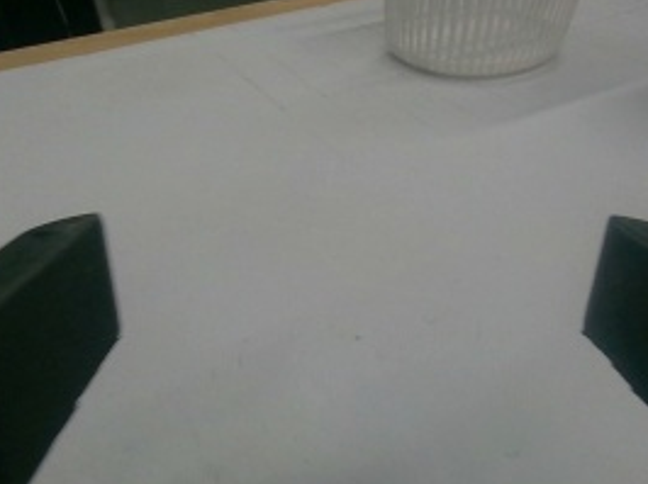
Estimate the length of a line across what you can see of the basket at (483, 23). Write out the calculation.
True size ≈ 11.6 cm
Edges: (386, 29), (566, 29)
Apparent size = 566 - 386 = 180 px
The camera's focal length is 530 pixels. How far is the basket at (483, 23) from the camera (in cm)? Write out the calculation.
Depth = focal length · true size / apparent size = 530 · 11.6 / 180 = 34.2 cm
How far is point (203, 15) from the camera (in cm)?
49.8
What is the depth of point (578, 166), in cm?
26.5
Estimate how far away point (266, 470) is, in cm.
15.0
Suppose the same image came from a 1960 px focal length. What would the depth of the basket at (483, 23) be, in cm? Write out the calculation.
Depth = focal length · true size / apparent size = 1960 · 11.6 / 180 = 126.3 cm
